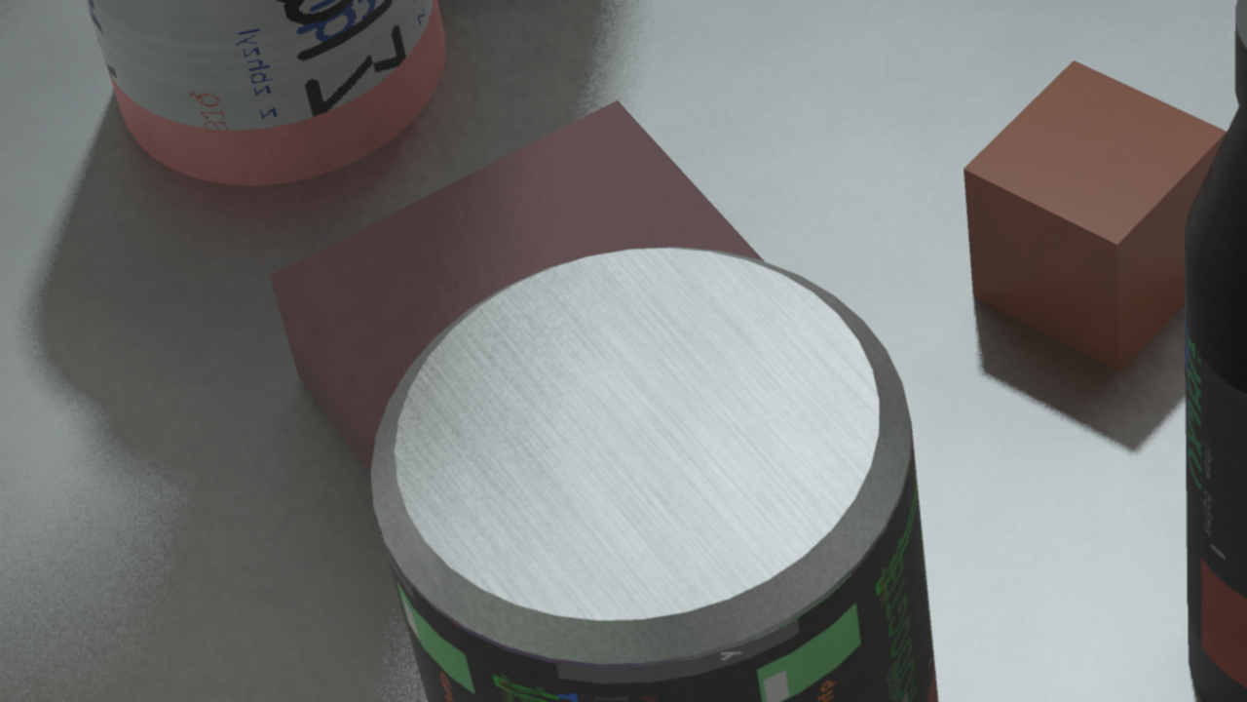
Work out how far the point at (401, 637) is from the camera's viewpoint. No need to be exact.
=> It's roughly 593 millimeters from the lens.
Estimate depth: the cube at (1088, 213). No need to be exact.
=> I'd estimate 594 millimeters.
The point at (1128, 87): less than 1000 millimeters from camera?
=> Yep
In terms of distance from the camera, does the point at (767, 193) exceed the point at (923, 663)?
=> Yep
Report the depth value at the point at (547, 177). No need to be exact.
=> Maybe 622 millimeters.
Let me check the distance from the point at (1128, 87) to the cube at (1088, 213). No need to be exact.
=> About 31 millimeters.
